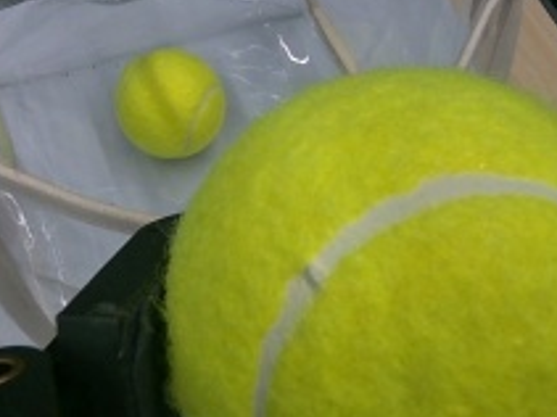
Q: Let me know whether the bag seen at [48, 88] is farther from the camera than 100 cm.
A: No
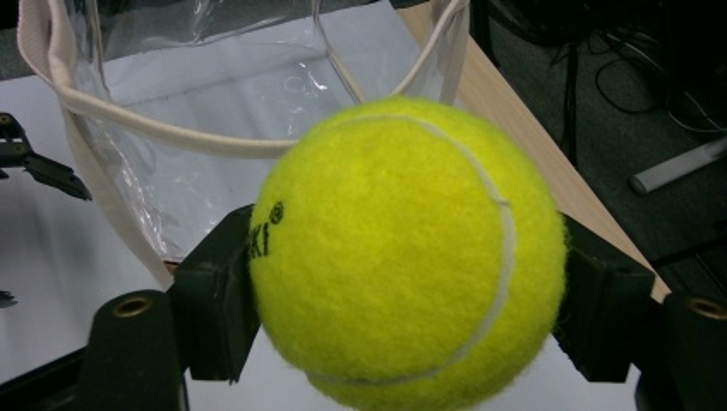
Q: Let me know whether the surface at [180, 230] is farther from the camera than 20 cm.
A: Yes
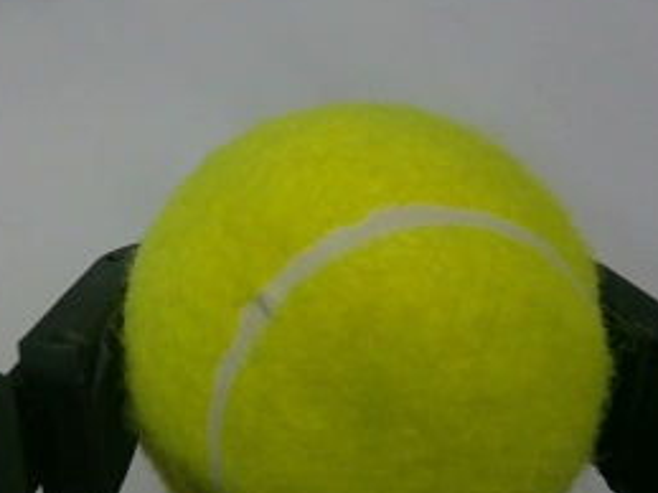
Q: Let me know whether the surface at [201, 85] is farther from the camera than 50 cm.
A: No
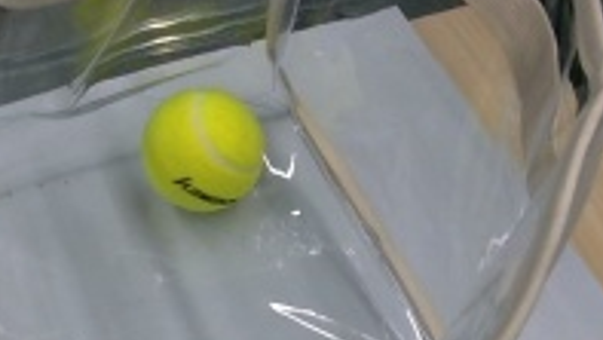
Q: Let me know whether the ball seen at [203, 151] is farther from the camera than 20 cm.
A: Yes
